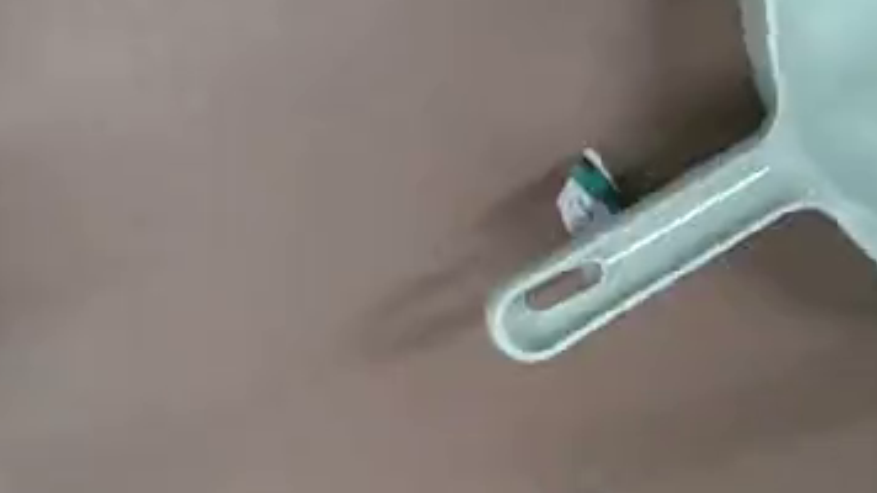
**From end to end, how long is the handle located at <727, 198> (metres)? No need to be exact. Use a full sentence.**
From one end to the other, the handle located at <727, 198> is roughly 0.13 meters.

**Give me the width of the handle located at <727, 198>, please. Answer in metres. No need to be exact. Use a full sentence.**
The real-world width of the handle located at <727, 198> is close to 0.03 meters.

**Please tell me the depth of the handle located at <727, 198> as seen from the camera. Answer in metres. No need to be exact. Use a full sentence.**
From where the picture was taken, the handle located at <727, 198> is about 0.37 meters away.

